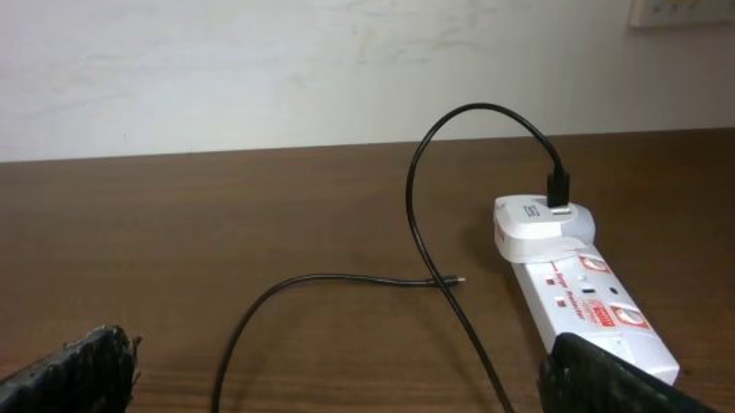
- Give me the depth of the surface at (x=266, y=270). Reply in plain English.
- 15.3 inches, roughly.
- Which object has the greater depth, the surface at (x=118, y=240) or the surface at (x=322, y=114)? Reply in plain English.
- The surface at (x=322, y=114) is further.
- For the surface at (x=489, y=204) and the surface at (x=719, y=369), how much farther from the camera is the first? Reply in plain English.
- Just about 7.1 inches.
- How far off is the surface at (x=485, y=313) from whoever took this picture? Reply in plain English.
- Estimated at 13.3 inches.
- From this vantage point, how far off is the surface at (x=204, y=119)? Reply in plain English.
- Close to 23.7 inches.
